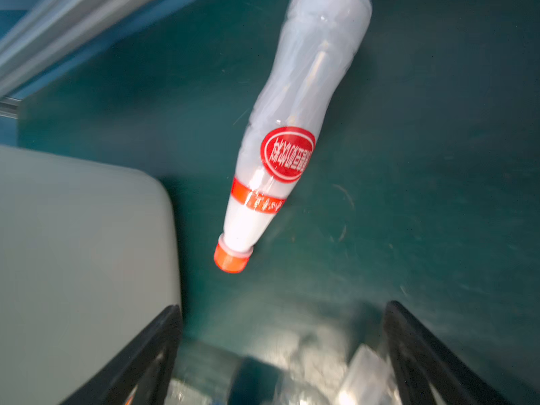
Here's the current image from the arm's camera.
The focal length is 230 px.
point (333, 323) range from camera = 180 mm
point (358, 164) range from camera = 168 mm
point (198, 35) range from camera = 242 mm
